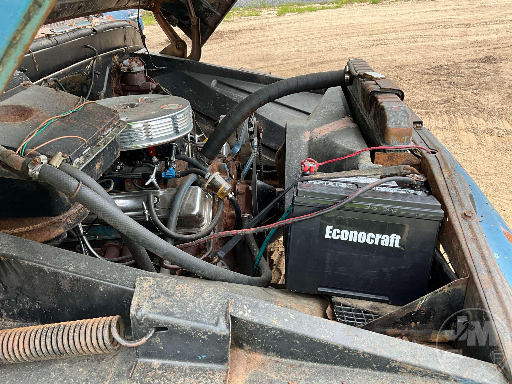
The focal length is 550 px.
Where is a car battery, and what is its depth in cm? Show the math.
Position in the image: (362, 240)
Edge pixels: (286, 241), (434, 240)
Span in the image = sqrt((434 - 286)**2 + (241 - 240)**2) = 148 px
Actual span ~ 26.5 cm
Distance from the camera = focal length * actual span / span in the image = 550 * 26.5 / 148 = 98.5 cm
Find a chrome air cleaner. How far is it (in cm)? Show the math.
Position in the image: (151, 119)
Edge pixels: (96, 102), (192, 120)
Span in the image = sqrt((192 - 96)**2 + (120 - 102)**2) = 98 px
Actual span ~ 21.6 cm
Distance from the camera = focal length * actual span / span in the image = 550 * 21.6 / 98 = 121.2 cm
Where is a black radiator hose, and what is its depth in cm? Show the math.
Position in the image: (141, 232)
Edge pixels: (0, 148), (266, 285)
Span in the image = sqrt((266 - 0)**2 + (285 - 148)**2) = 299 px
Actual span ~ 47.9 cm
Distance from the camera = focal length * actual span / span in the image = 550 * 47.9 / 299 = 88.1 cm
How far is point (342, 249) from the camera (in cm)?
100.2
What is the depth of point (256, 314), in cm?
82.6
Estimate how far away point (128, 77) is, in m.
1.702
